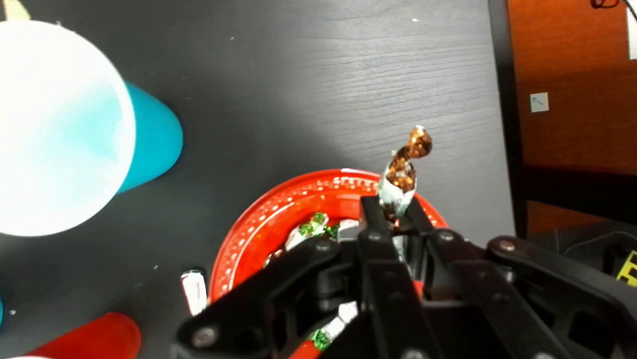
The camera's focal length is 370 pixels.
Input: Estimate depth: the wrapped candy at (x=398, y=186). Use inches.
Output: 6 inches
Input: Length of the straight line joining the surface at (x=540, y=31) and the surface at (x=545, y=153) (inches)?
Output: 13 inches
Input: Not the pixel distance, the real one: how far is the surface at (x=173, y=200) from the wrapped candy at (x=398, y=186) (inches)?
Output: 8 inches
Input: Which is at less depth: the surface at (x=443, y=62) or the surface at (x=507, y=15)?
Output: The surface at (x=443, y=62)
Input: Can you tell if the surface at (x=540, y=31) is closer to the camera than the surface at (x=173, y=200)?
Output: No
Input: How far back from the lens is the surface at (x=189, y=111) (inches)?
Output: 11 inches
